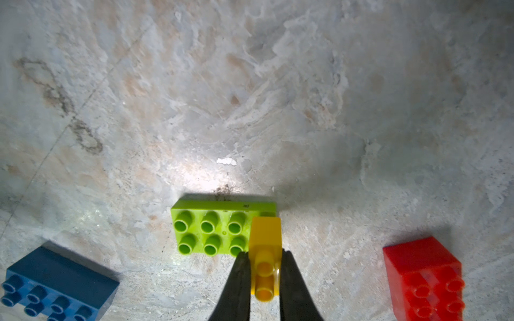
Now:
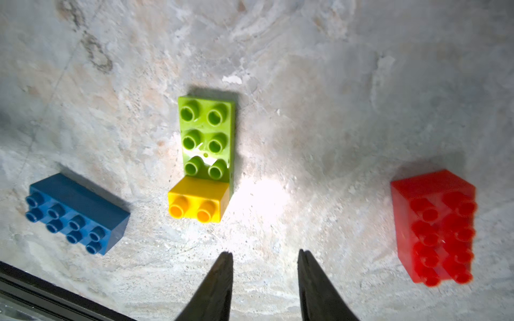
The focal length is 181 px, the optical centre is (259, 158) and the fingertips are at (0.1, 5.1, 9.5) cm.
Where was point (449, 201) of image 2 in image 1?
[438, 275]
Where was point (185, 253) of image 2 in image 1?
[179, 319]
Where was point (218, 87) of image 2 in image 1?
[213, 168]
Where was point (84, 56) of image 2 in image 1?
[72, 139]
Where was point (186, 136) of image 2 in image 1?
[178, 219]
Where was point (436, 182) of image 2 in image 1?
[425, 254]
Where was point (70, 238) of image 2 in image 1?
[52, 320]
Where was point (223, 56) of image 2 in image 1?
[217, 141]
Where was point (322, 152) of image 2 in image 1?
[317, 223]
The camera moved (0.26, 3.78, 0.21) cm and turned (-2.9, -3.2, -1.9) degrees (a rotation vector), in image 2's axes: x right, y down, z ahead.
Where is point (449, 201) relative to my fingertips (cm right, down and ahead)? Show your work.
In image 1: (438, 275)
Lens distortion: small
With the camera's turn undone = (438, 275) rotated by (2.9, 3.2, 1.9) degrees = (449, 275)
Disparity in y = 275 − 201 = 74 px
Pixels from centre = 275 − 158 = 117 px
Depth = (focal length × move down − pixels from centre × move ahead) / disparity = (181 × 3.78 − 117 × 0.21) / 74 = (684.18 − 24.57) / 74 = 659.61 / 74 = 8.9 cm
Right of the camera = (x − centre x) × depth / focal length = (449 − 259) × 8.9 / 181 = 9.3 cm
Down from the camera = (y − centre y) × depth / focal length = (201 − 158) × 8.9 / 181 = 2.1 cm
Offset = (right, down, depth) − fingertips = (9.3, 2.1, 8.9) − (0.1, 5.1, 9.5) = (9.2, -3.0, -0.6) cm
Between the fingers? no
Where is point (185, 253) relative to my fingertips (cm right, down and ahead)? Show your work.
In image 1: (179, 319)
Lens distortion: small, but non-square pixels can throw off triangulation
Depth ≈ 16.5 cm
Right of the camera ≈ -6.8 cm
Down from the camera ≈ 8.1 cm
Offset = (right, down, depth) − fingertips = (-6.8, 8.1, 16.5) − (0.1, 5.1, 9.5) = (-6.9, 3.0, 7.0) cm
Between the fingers? no
